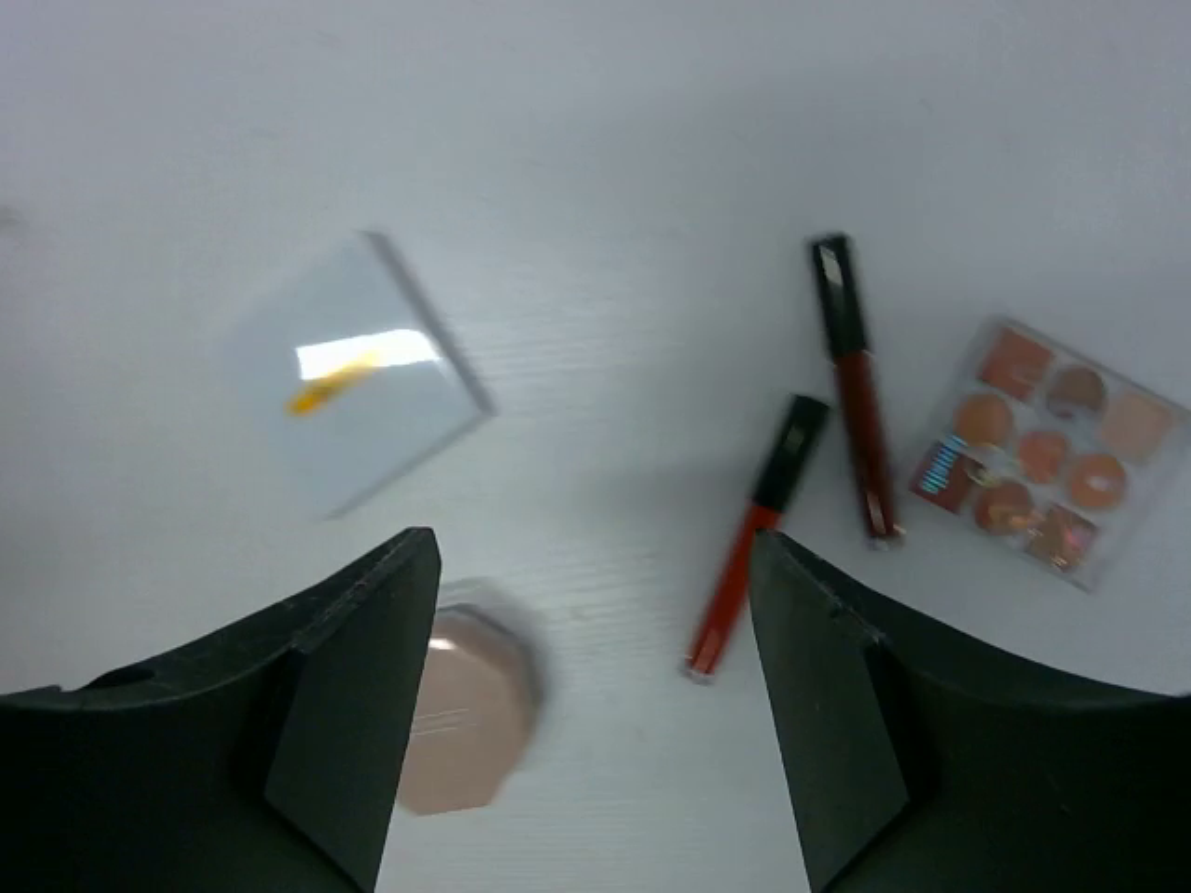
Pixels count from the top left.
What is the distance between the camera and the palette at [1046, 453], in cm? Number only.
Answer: 23
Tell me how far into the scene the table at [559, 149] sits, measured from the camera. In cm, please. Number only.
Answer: 24
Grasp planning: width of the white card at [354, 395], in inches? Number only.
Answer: 3
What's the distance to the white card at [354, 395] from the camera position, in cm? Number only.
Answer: 25
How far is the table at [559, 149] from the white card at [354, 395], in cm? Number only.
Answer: 11
